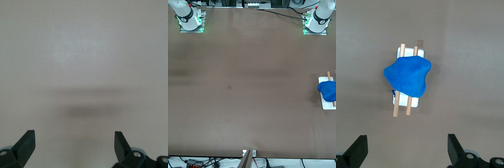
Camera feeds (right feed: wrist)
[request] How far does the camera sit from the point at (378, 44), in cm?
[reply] Approx. 54.7 cm
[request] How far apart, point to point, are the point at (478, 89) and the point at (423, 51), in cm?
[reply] Approx. 28.0 cm
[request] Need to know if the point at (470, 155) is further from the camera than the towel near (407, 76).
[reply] No
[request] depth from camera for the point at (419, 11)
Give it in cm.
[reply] Approx. 53.2 cm
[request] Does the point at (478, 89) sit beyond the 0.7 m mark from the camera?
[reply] No
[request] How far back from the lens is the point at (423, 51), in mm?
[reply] Approx. 544 mm
